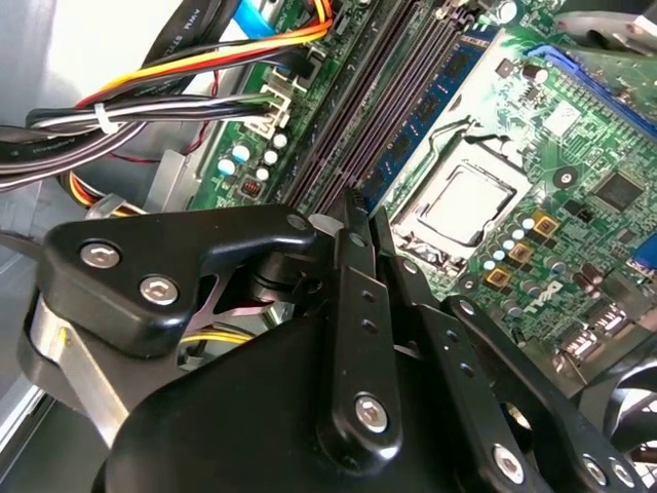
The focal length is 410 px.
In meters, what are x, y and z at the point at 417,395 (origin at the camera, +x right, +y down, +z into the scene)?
(0.019, 0.031, 0.083)

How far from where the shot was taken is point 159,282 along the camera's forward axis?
0.07m

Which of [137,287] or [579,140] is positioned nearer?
[137,287]

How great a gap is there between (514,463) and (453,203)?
0.15 metres

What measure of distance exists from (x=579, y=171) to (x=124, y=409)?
21.5 cm

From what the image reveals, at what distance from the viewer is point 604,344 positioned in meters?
0.25

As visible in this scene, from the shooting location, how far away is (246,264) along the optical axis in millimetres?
111

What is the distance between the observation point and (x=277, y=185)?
192mm

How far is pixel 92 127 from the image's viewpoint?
0.13 metres

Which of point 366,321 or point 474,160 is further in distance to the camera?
point 474,160

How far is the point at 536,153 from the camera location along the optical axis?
0.635 ft

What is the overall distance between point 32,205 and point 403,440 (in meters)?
0.16

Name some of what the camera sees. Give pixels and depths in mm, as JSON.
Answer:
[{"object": "slot rails", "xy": [385, 99], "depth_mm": 176}]

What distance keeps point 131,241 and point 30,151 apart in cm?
7.7

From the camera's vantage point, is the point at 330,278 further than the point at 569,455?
Yes

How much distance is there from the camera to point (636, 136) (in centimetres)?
19.0

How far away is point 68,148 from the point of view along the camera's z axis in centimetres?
13.2

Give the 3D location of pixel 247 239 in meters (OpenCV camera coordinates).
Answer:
(-0.019, -0.001, 0.100)
